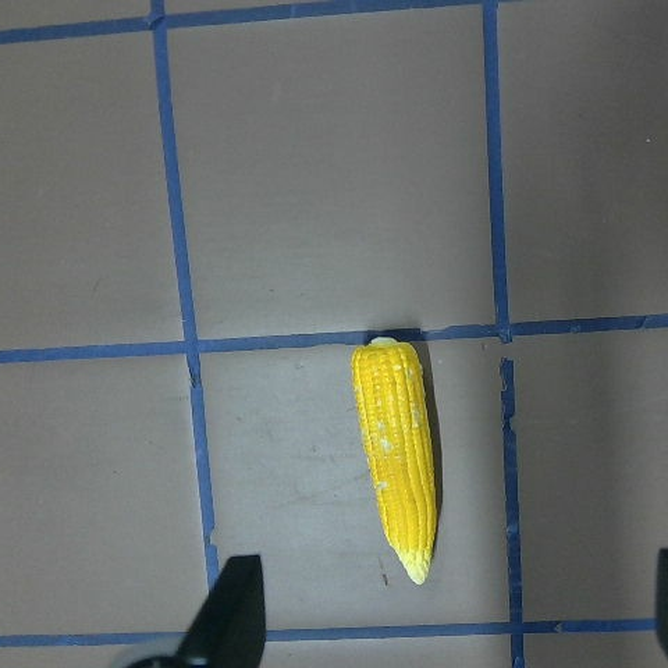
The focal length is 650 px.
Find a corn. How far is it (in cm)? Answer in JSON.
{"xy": [398, 451], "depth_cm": 45.5}
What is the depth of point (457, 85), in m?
0.466
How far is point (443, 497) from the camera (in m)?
0.507
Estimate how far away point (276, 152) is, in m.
0.478
